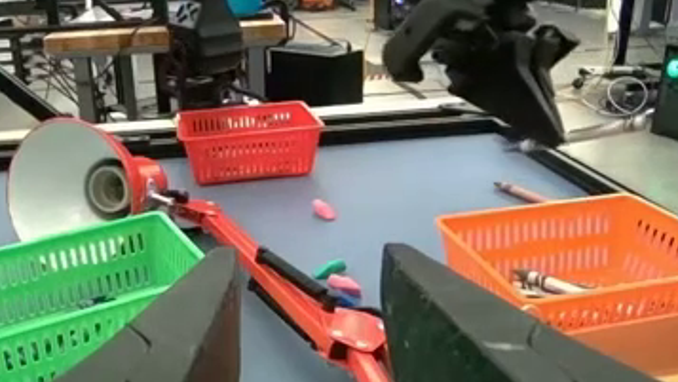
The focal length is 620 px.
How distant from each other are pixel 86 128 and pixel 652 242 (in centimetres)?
42.9

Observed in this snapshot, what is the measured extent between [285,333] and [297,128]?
0.959 ft

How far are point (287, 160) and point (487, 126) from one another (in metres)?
0.28

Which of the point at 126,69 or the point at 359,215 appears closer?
the point at 359,215

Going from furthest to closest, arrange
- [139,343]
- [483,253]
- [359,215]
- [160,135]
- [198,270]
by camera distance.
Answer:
[160,135] → [359,215] → [483,253] → [198,270] → [139,343]

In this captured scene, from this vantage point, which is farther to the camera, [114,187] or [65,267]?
[114,187]

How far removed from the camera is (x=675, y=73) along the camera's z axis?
12.162 ft

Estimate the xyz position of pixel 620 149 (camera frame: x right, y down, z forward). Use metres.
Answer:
(1.494, -0.227, 3.577)

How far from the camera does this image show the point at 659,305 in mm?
360

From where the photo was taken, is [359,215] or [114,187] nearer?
[114,187]

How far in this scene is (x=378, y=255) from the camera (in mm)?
503

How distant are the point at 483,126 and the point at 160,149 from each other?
1.331 feet

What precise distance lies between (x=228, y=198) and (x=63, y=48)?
1542mm

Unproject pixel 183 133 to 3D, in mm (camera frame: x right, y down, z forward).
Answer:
(-171, -62, 660)

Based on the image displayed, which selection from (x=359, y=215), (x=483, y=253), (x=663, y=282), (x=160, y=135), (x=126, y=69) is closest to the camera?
(x=663, y=282)

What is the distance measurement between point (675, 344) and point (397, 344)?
1.060 feet

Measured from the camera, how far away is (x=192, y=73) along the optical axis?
692mm

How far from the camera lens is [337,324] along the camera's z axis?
348mm

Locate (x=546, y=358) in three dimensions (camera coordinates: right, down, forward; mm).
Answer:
(22, 18, 71)

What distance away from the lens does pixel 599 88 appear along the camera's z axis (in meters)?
4.11

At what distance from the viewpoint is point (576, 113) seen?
401.1cm

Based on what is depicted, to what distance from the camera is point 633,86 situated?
3.95 m

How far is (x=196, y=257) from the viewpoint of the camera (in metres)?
0.39
